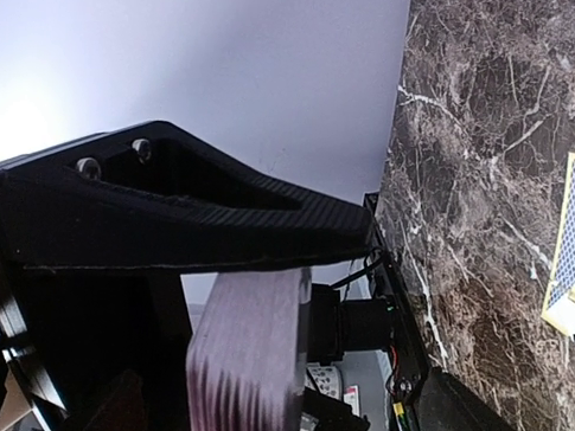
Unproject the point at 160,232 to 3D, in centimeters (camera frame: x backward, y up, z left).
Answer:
(-7.4, -0.3, 2.4)

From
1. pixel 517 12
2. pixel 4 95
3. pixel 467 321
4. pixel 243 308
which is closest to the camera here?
pixel 243 308

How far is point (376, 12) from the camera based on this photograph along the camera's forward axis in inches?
17.67

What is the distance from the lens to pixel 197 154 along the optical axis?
107 millimetres

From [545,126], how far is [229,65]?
1.238 ft

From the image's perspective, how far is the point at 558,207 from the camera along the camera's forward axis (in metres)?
0.20

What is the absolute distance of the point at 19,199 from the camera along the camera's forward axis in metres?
0.07

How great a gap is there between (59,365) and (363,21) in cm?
48.3

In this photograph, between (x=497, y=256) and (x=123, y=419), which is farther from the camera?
(x=497, y=256)

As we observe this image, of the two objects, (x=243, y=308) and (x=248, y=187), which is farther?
(x=248, y=187)

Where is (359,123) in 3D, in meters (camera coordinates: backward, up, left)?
(-0.533, 0.123, -0.098)

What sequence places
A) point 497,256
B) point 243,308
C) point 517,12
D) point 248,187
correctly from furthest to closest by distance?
point 497,256
point 517,12
point 248,187
point 243,308

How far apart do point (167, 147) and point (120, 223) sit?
41mm

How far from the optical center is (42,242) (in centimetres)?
7.4

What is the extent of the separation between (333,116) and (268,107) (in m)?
0.09

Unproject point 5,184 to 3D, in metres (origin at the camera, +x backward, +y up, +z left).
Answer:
(-0.071, 0.006, 0.060)

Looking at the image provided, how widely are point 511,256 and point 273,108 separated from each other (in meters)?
0.36

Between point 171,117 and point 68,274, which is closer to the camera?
point 68,274

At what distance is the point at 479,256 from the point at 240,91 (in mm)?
350

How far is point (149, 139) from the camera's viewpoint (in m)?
0.11

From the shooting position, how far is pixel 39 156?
0.262 ft

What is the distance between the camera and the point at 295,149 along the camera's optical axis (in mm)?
550

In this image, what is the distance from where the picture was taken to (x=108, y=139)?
9.9 centimetres
